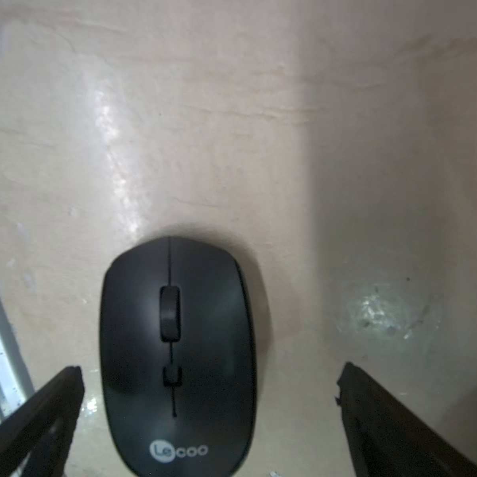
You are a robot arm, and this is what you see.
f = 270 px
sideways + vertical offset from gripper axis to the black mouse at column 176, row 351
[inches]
0.5 to the left and 0.4 up
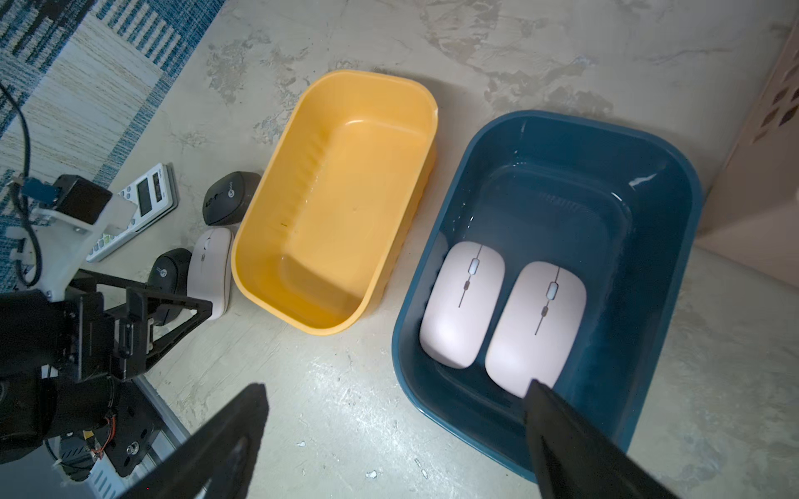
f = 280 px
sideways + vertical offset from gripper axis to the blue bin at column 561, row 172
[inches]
6.4 to the right and 1.0 up
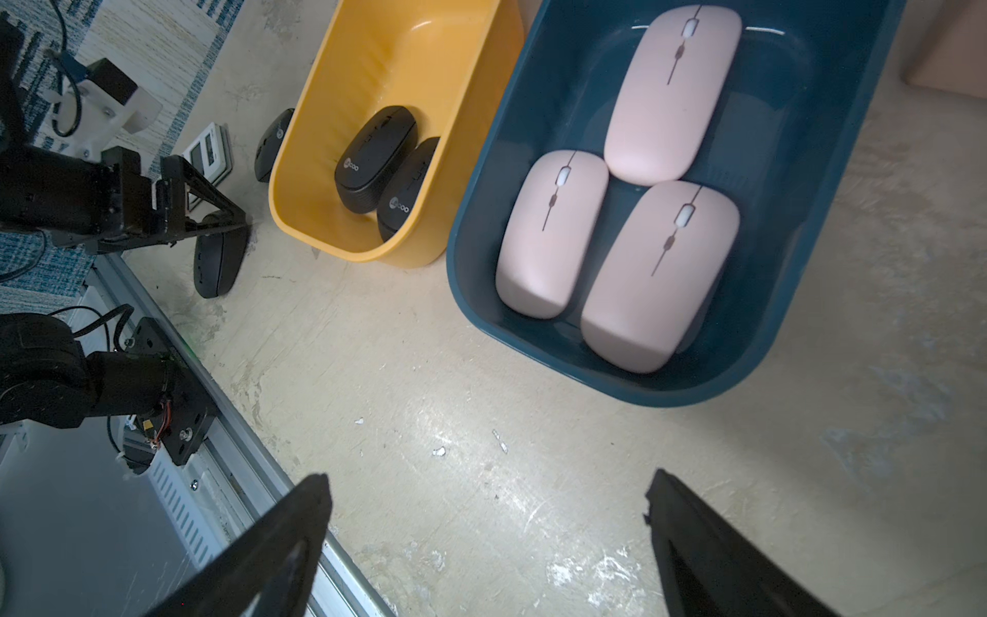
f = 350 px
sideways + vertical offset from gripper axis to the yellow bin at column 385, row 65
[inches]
4.1 to the left and 5.3 up
